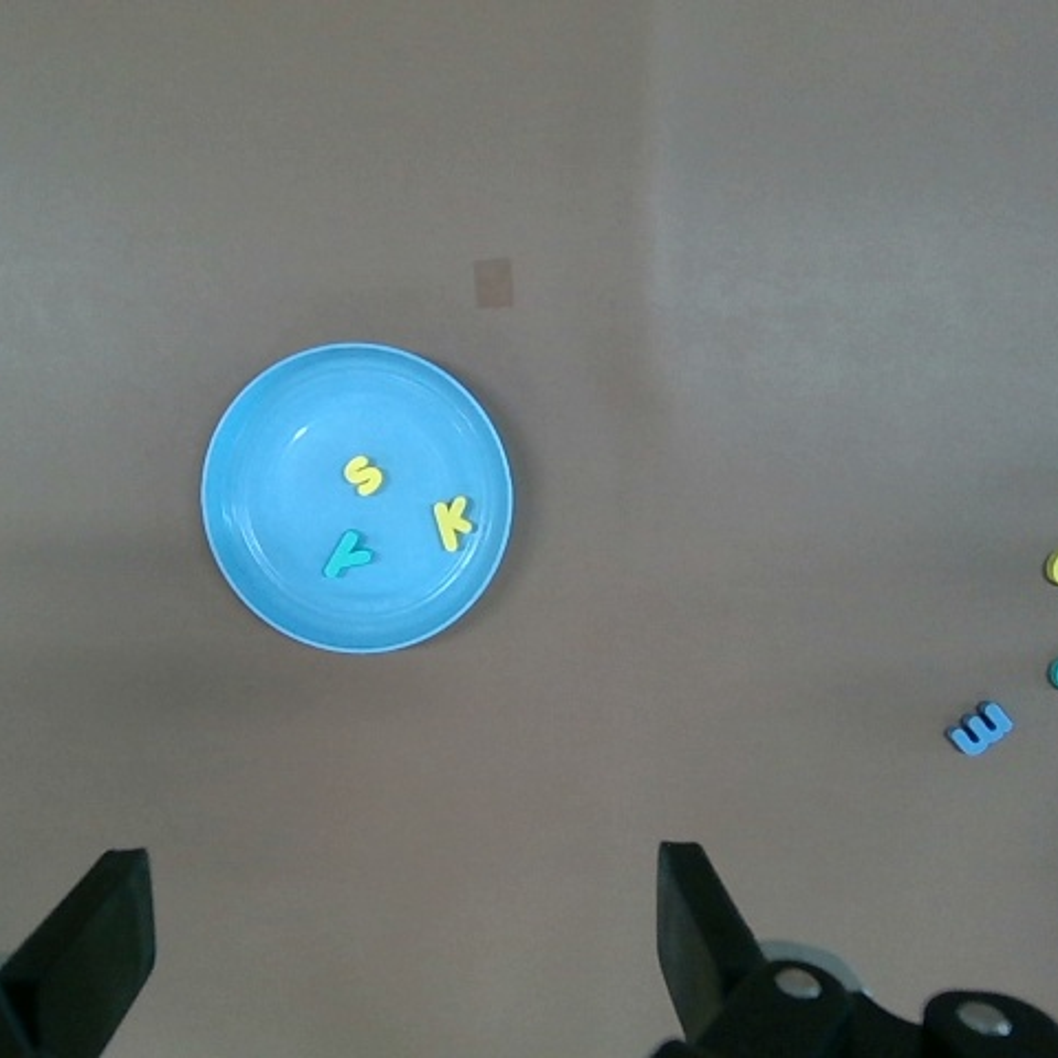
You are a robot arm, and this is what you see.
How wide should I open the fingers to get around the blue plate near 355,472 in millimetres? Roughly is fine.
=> 198 mm
